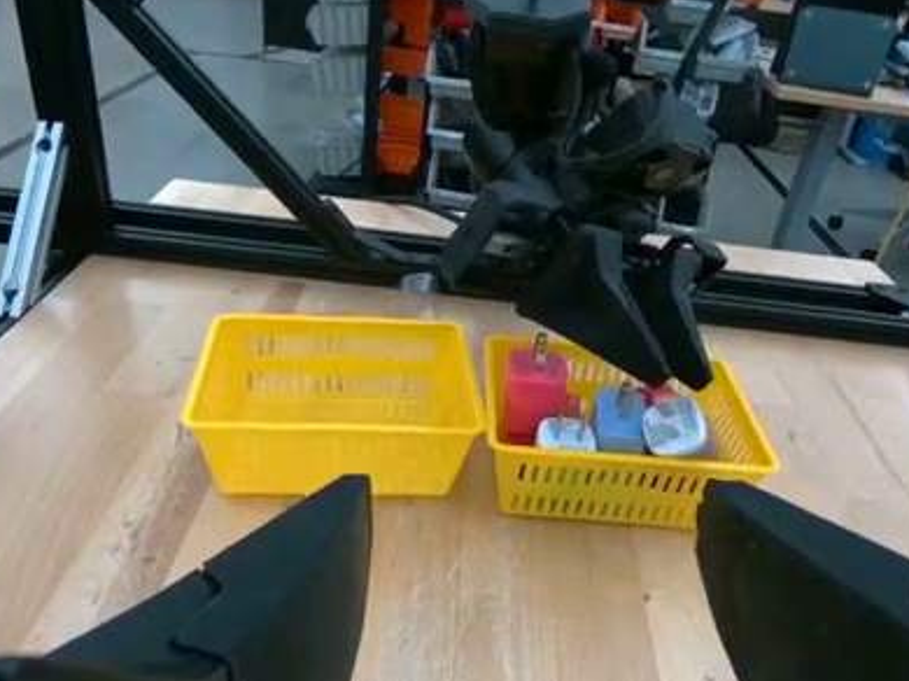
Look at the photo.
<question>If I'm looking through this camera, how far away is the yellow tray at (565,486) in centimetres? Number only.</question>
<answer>39.4</answer>
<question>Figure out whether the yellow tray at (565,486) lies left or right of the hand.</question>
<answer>right</answer>
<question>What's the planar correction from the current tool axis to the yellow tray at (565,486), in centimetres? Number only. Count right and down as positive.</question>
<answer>4.4, 13.7</answer>
